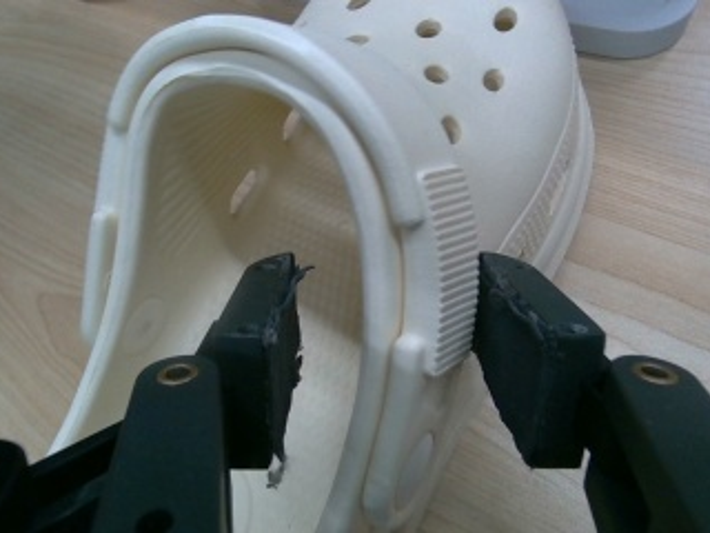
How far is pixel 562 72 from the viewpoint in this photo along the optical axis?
120 mm

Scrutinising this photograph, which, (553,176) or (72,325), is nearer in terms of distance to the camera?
(553,176)

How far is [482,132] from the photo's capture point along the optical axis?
4.68 inches

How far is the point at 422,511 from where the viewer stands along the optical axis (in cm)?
13.5

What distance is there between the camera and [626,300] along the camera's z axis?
152 millimetres

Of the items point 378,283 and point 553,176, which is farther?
point 553,176

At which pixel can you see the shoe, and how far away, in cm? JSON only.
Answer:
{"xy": [378, 67], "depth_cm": 8.1}

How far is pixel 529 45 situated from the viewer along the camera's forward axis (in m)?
0.124

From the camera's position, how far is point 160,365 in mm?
70

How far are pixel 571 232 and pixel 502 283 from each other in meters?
0.088

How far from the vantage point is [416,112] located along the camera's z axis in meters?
0.081

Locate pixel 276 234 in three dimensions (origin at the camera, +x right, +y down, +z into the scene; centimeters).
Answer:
(-3.0, -1.2, 18.6)

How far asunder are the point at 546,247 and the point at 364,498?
83 mm

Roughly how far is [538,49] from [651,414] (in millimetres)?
97

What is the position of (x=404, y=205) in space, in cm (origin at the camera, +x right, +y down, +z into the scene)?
(0.8, -1.0, 7.9)

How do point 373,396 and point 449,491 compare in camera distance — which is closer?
point 373,396

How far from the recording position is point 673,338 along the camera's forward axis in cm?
14.5

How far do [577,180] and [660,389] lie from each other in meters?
0.098
